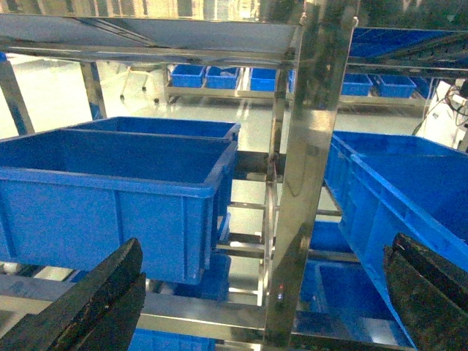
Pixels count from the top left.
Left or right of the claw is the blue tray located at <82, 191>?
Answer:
left
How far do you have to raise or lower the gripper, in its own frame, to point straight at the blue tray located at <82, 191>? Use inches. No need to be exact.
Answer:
6 inches down
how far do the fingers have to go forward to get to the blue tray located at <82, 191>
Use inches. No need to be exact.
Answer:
approximately 11 inches
